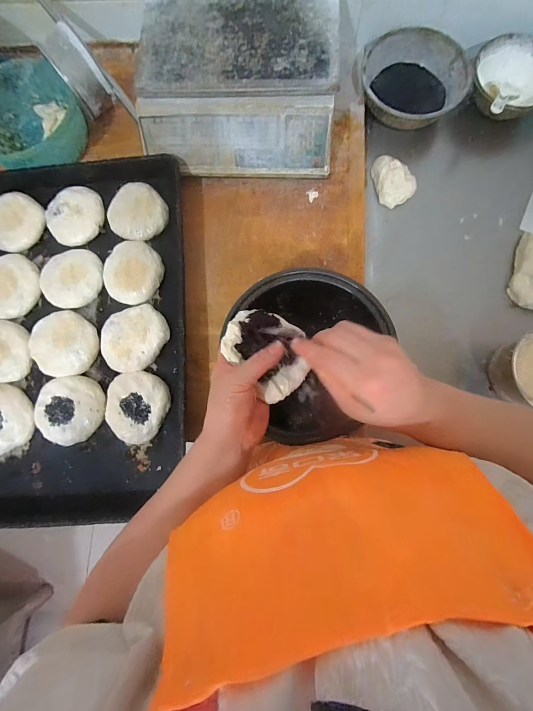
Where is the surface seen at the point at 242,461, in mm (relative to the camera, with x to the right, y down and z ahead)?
(-25, 110, 340)

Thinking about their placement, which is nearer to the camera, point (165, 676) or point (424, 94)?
point (165, 676)

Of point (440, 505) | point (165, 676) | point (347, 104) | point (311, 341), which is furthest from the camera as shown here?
point (347, 104)

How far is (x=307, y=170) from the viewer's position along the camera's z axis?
0.569 m

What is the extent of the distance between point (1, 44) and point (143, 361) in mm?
817

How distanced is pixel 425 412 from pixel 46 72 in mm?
898

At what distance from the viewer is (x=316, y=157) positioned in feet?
1.820

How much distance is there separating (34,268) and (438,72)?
2.864 ft

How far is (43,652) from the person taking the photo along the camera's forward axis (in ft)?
0.748

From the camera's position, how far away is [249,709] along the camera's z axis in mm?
150

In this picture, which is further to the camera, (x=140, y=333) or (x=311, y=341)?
(x=140, y=333)

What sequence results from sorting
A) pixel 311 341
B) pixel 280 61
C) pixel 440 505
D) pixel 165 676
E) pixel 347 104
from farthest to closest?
pixel 347 104 > pixel 280 61 > pixel 311 341 > pixel 440 505 > pixel 165 676

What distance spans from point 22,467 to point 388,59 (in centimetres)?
102.2

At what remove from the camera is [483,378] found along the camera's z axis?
22.20 inches

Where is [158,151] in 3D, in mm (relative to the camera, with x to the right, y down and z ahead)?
(-197, -372, 570)

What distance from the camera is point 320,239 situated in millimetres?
583

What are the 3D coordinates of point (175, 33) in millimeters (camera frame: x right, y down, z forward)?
(-155, -547, 525)

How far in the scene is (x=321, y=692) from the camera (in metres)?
0.150

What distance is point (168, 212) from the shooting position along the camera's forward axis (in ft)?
1.912

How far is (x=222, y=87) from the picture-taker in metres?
0.508

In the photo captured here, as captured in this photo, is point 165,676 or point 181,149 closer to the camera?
point 165,676

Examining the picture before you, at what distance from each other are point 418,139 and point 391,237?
25.4 centimetres

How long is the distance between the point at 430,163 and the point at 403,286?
30.3 centimetres
